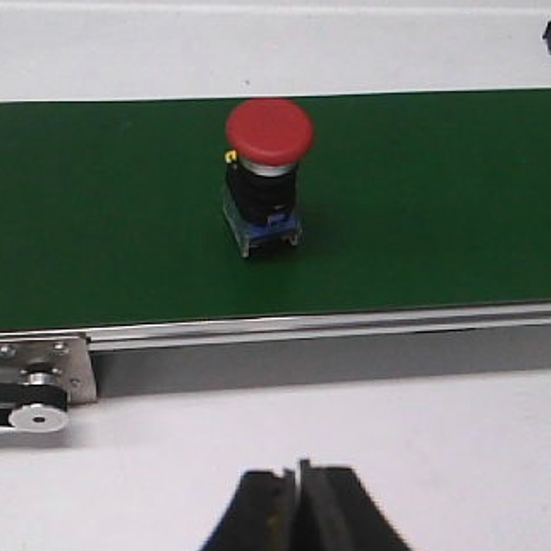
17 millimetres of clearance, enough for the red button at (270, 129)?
nope
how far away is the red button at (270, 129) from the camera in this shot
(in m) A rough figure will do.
0.36
